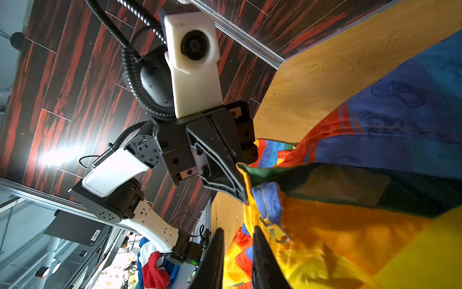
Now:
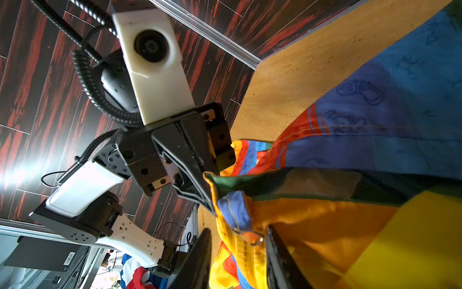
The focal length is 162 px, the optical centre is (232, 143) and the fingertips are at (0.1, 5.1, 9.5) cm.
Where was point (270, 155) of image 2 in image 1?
[298, 152]
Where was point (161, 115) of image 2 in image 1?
[192, 110]
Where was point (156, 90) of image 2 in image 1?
[192, 86]
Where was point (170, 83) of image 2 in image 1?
[205, 80]
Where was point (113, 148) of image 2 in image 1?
[143, 139]
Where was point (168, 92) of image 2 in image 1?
[202, 88]
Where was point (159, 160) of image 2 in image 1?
[190, 151]
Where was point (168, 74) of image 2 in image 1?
[205, 72]
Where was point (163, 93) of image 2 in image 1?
[198, 89]
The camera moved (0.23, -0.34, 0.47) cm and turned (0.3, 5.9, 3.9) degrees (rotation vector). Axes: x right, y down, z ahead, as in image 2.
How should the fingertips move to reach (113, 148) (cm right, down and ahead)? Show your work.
In image 1: (143, 139)
Lens distortion: small
Corrected for the turn = (143, 139) rotated by (-0.3, -5.9, -3.9) degrees = (120, 147)
Disparity in x = 120 - 113 = 7 px, too small to triangulate
Depth by eye ≈ 23.5 cm
Right of the camera = (x - centre x) · depth / focal length = (113 - 232) · 23.5 / 162 = -17.3 cm
Down from the camera = (y - centre y) · depth / focal length = (148 - 143) · 23.5 / 162 = 0.7 cm
Offset = (right, down, depth) - fingertips = (-17.3, 0.7, 23.5) - (0.1, 5.1, 9.5) = (-17.4, -4.4, 14.0) cm
Would the fingertips close on that exact spot? no
